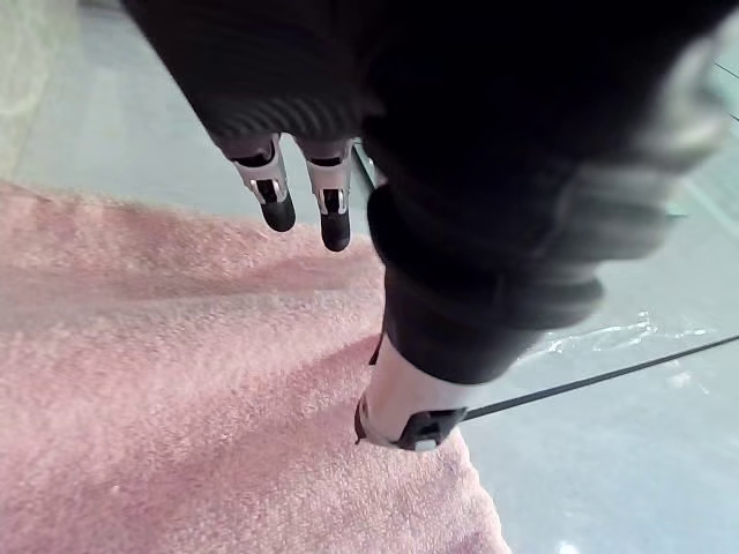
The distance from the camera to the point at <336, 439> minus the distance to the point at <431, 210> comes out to 11.4 cm.
